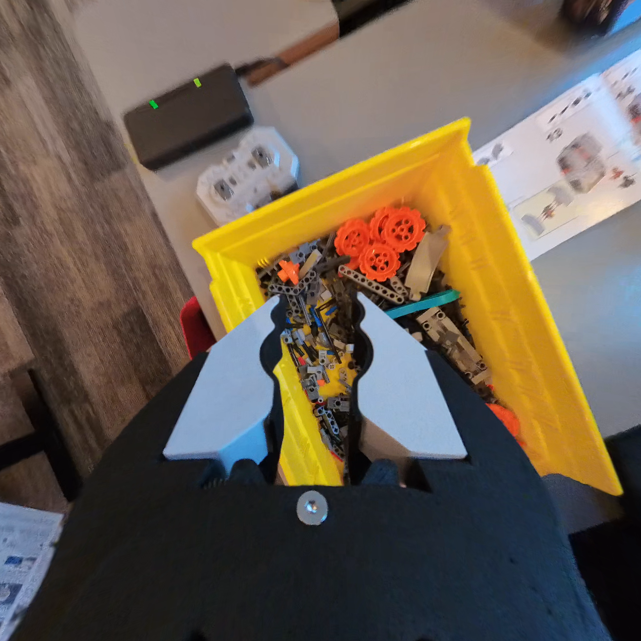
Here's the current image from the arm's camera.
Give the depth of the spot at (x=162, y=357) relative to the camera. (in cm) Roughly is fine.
About 106 cm from the camera.

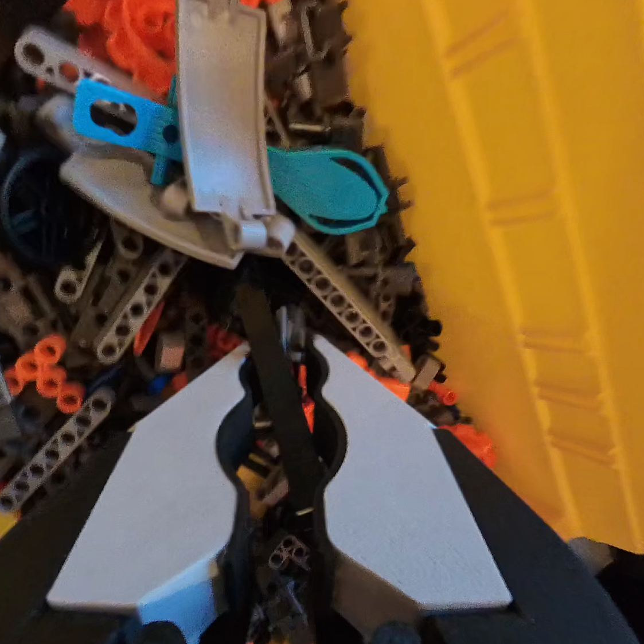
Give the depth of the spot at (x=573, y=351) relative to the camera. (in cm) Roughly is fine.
About 16 cm from the camera.

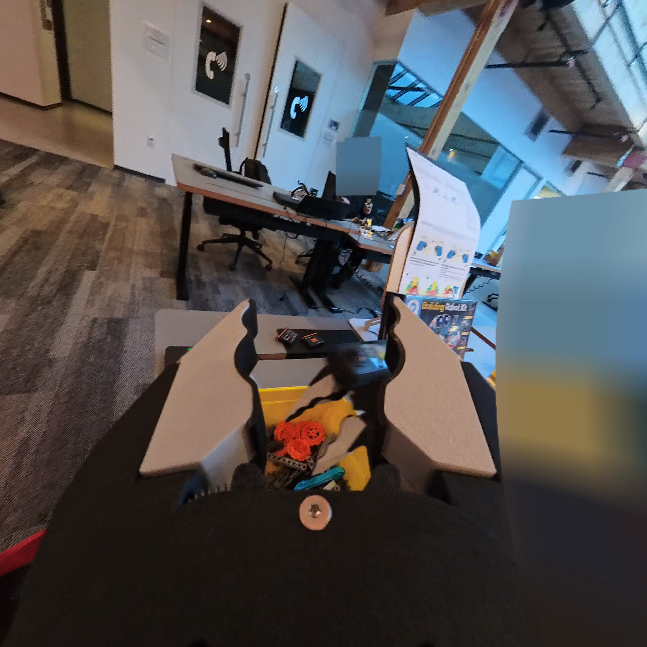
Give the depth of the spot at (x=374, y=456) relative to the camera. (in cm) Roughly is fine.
About 35 cm from the camera.

